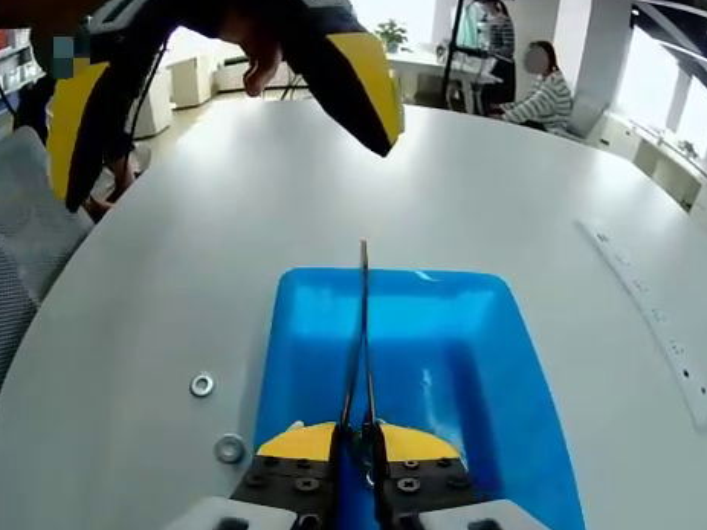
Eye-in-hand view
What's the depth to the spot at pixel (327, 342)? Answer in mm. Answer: Approximately 186 millimeters
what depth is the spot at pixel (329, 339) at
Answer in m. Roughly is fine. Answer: Approximately 0.19 meters
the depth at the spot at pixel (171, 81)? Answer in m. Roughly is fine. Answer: Approximately 3.01 meters
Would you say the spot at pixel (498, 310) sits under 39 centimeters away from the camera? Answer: Yes
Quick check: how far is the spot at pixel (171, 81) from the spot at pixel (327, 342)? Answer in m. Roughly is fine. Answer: Approximately 4.25 meters
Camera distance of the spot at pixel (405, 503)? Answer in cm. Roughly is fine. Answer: Approximately 6 centimeters
